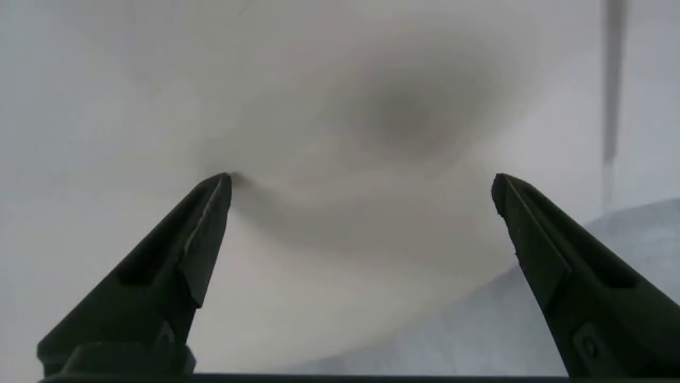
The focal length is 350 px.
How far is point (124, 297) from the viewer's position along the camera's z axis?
74 mm

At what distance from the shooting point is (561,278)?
0.088 metres

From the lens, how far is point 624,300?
0.074 metres

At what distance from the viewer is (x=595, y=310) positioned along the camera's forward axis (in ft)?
0.257

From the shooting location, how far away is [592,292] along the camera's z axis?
3.10 inches

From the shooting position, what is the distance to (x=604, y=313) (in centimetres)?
7.5

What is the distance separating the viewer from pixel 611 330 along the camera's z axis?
7.3 cm

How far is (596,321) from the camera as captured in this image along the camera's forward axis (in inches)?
3.07
